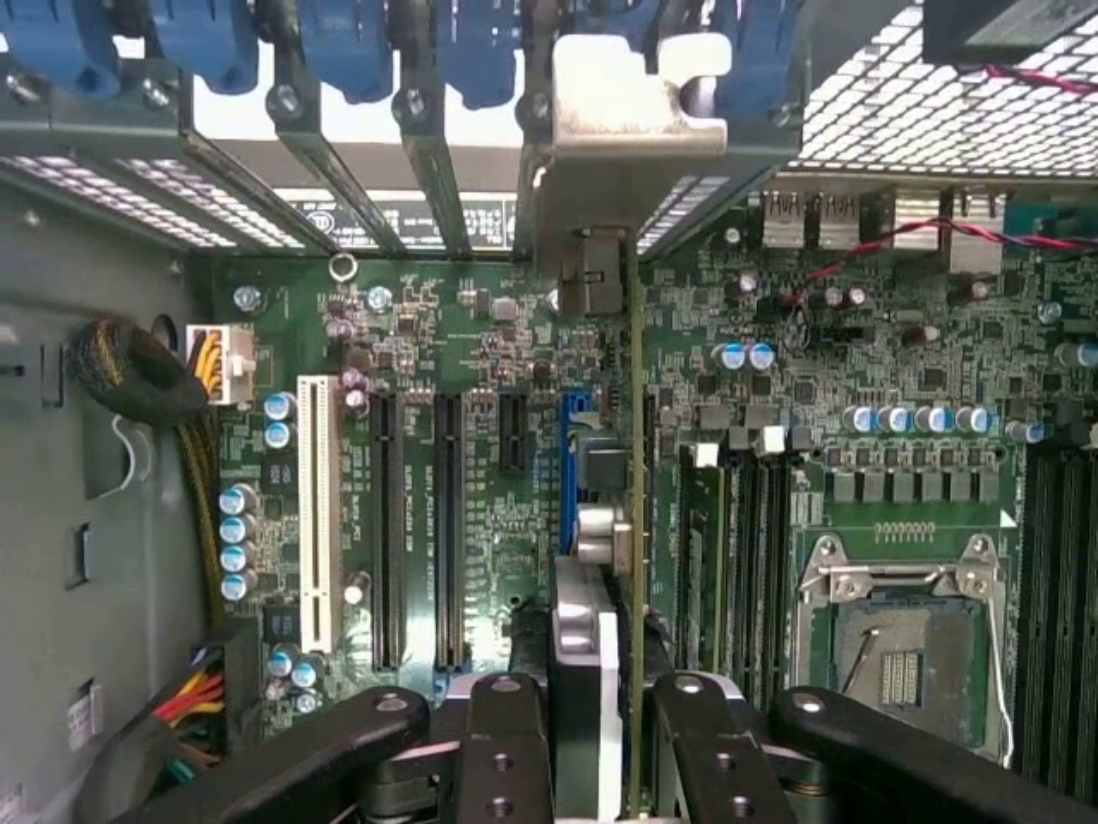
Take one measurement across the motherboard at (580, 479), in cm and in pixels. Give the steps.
Real size ≈ 27.4 cm
Edges: (222, 467), (1024, 495)
Size in pixels = √((1024 − 222)² + (495 − 467)²) = 802 px
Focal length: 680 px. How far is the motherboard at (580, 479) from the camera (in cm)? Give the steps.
Depth = focal length × real size ÷ size in pixels = 680 × 27.4 ÷ 802 = 23.2 cm
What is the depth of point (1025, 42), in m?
0.09
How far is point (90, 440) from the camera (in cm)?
16.3
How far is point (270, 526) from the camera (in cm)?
21.8
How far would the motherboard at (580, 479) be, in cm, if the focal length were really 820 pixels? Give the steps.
Depth = focal length × real size ÷ size in pixels = 820 × 27.4 ÷ 802 = 28.0 cm
